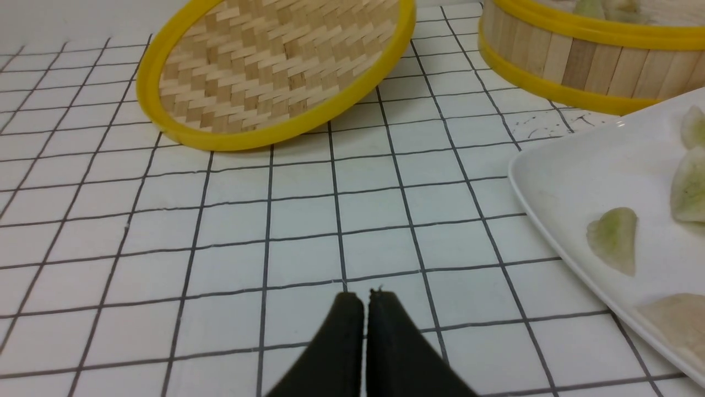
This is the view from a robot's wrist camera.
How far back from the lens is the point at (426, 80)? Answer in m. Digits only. 0.455
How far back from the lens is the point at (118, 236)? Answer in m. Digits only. 0.322
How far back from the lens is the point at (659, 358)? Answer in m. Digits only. 0.242
